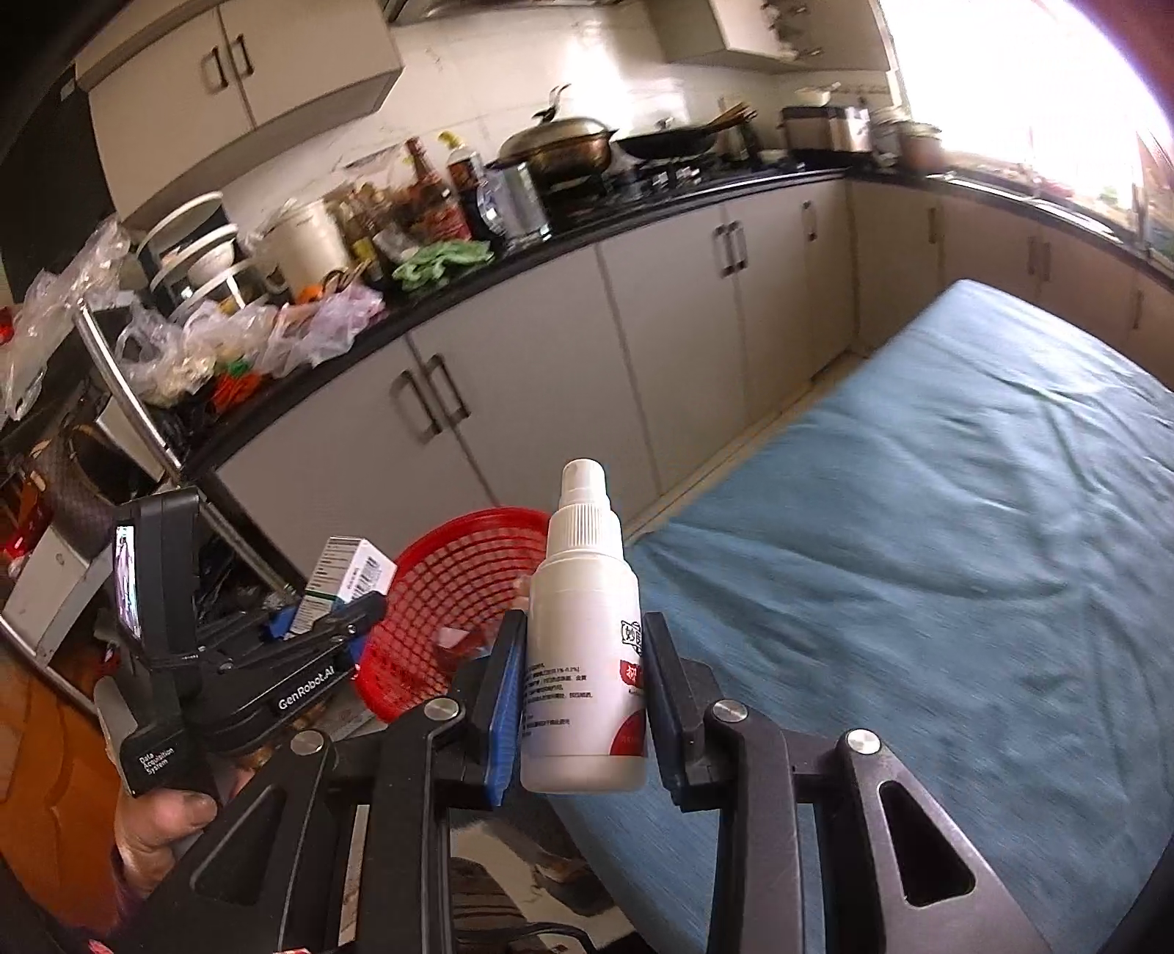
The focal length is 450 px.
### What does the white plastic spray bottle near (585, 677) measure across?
About 0.027 m

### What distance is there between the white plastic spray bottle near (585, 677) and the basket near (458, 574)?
About 0.349 m

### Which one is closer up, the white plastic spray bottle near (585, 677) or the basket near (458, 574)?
The white plastic spray bottle

